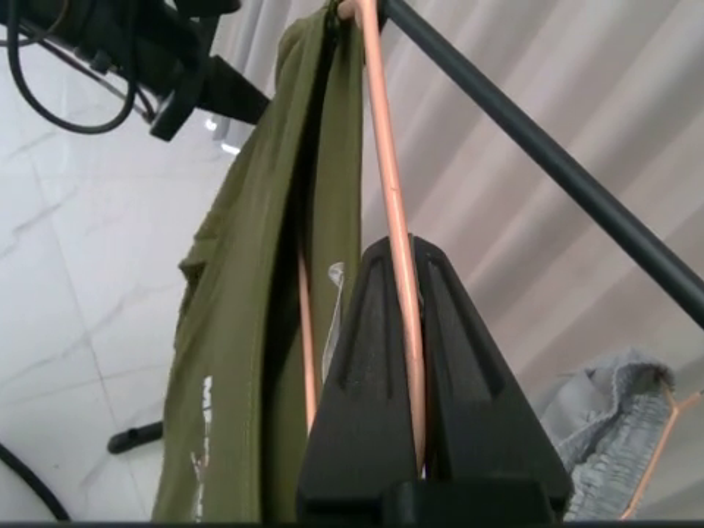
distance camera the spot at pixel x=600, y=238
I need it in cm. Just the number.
101.0
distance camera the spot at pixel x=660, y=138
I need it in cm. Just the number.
88.1
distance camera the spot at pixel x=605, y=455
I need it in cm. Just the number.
41.5
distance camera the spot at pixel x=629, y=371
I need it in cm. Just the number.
43.2
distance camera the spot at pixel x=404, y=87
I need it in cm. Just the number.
133.6
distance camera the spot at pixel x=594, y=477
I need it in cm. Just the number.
40.2
